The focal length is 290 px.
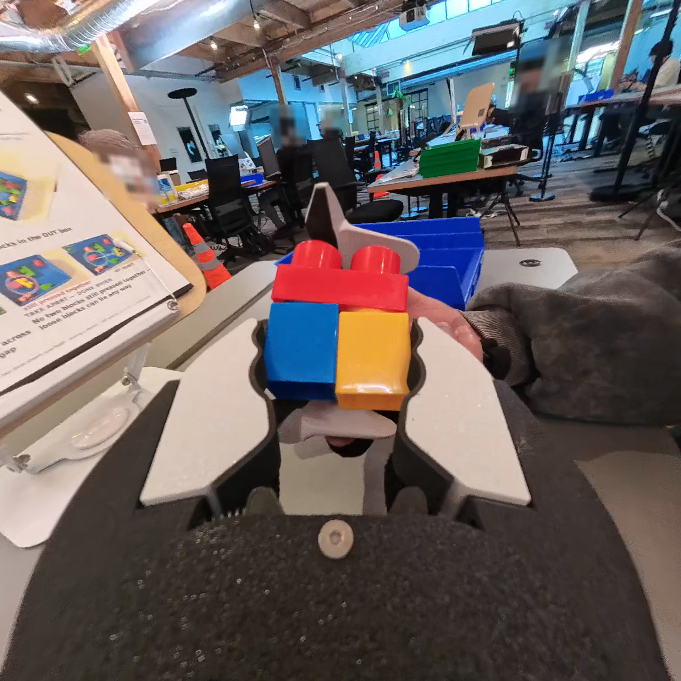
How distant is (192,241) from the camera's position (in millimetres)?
1735

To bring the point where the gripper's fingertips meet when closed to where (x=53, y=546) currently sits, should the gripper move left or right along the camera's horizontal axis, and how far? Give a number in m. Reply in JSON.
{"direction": "left", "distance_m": 0.051}

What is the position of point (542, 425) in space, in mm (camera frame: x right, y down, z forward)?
(185, 78, 262)

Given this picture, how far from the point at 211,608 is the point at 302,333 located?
9.1 cm

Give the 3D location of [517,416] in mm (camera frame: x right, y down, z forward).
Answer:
(47, 20, 77)

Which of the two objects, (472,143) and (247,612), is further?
(472,143)

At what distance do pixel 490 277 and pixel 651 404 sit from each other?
13.02 inches

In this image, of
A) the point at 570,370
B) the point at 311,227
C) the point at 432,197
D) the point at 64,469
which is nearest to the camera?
the point at 311,227

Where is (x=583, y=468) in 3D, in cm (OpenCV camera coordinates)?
(19.2, 10.1, 22.6)

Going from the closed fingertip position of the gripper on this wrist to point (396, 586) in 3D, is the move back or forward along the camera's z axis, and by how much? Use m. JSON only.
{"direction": "back", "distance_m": 0.099}

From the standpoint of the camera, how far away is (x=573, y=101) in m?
4.44

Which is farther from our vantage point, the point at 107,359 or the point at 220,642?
the point at 107,359

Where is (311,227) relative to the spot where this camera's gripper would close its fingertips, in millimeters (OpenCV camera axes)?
(-14, -50, 9)

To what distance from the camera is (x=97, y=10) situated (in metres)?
3.40

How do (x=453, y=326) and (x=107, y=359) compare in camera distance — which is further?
(x=107, y=359)

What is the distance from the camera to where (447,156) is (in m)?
1.44

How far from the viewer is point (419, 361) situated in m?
0.10

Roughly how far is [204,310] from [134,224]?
0.30m

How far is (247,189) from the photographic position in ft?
10.17

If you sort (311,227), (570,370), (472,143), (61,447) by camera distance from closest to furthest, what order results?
(311,227) < (570,370) < (61,447) < (472,143)

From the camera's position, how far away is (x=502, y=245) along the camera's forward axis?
2396 millimetres

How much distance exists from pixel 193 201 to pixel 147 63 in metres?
4.00

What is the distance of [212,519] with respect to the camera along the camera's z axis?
63mm

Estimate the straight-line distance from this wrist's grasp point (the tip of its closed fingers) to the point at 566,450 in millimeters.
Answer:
237

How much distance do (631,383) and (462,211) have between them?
12.451ft

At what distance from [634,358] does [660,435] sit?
77 millimetres

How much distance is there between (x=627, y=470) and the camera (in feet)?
0.72
